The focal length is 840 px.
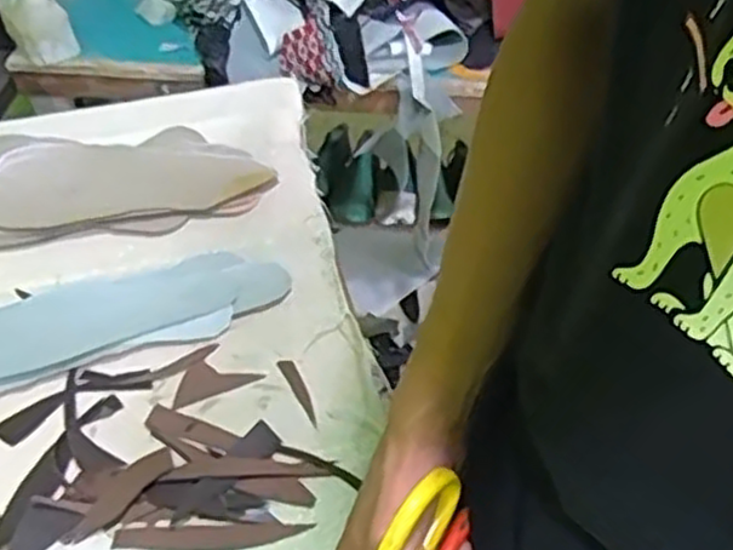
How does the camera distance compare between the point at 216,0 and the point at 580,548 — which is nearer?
the point at 580,548

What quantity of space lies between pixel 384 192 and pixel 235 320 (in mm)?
808

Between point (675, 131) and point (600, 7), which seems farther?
point (600, 7)

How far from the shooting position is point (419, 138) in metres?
1.21

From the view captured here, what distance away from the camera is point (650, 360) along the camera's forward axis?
0.31 metres

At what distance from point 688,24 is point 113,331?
1.903ft

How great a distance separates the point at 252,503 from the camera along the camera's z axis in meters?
0.62

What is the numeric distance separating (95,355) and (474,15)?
2.537ft

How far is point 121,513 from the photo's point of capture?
616mm

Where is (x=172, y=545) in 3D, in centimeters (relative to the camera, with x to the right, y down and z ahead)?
(-14.0, 19.6, 60.2)

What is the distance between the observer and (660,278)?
0.955ft

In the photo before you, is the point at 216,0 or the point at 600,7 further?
the point at 216,0

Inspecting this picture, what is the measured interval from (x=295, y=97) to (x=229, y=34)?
26.2 cm

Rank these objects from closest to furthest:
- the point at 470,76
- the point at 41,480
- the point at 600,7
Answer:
1. the point at 600,7
2. the point at 41,480
3. the point at 470,76

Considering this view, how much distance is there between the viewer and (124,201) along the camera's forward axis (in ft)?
2.72

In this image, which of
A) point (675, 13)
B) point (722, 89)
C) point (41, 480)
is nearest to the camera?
point (722, 89)

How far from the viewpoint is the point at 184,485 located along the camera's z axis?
2.064ft

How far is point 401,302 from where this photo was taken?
5.517 feet

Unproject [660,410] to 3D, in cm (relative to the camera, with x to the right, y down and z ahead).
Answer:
(11.2, 5.1, 31.0)

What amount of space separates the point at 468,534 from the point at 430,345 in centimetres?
12.9

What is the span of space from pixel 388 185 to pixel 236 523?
3.226 ft

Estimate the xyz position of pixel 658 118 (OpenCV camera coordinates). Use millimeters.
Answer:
(97, -52, 281)

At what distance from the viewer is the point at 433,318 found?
45.9cm
